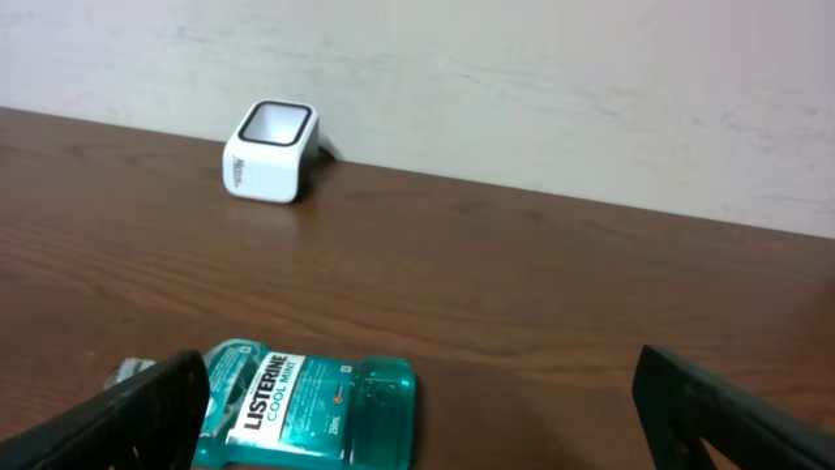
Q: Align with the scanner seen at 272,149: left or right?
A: Left
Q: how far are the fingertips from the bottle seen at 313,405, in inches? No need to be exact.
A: Approx. 6 inches
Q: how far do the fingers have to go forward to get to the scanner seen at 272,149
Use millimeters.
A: Approx. 385 millimeters
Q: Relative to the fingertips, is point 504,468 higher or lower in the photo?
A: Lower
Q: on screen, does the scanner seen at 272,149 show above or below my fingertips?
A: Above
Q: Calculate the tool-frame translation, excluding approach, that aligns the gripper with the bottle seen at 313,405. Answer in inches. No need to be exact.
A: Left: 2 inches / down: 4 inches
